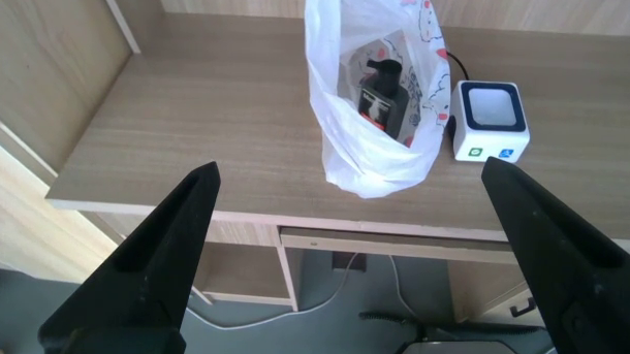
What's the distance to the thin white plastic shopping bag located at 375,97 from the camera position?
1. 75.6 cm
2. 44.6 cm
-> 2. 44.6 cm
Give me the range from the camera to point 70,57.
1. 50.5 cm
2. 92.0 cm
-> 1. 50.5 cm
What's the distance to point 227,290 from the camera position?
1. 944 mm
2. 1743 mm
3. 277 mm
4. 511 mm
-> 1. 944 mm
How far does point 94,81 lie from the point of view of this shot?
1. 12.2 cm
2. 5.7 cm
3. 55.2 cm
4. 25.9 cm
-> 3. 55.2 cm
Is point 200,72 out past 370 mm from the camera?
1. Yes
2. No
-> 1. Yes
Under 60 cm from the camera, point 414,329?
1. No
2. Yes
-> 1. No
